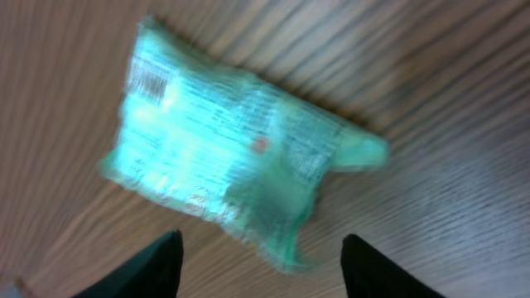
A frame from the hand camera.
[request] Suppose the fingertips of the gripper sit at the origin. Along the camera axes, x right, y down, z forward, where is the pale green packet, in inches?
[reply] -0.6, -1.4, 1.1
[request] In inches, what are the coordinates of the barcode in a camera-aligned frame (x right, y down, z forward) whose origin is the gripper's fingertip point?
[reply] -2.1, -2.7, 1.1
